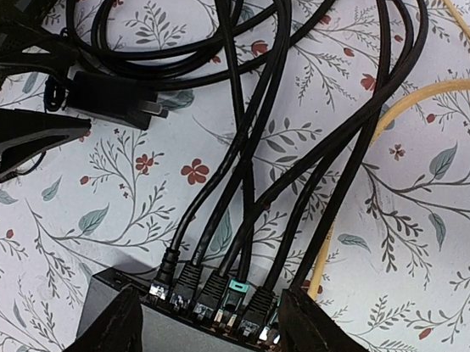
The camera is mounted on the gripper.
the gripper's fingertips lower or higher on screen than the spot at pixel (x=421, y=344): higher
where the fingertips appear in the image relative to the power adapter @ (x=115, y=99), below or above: below
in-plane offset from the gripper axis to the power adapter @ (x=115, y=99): left: 5.7 centimeters, up: 4.4 centimeters
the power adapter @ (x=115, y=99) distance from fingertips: 13.0 centimeters
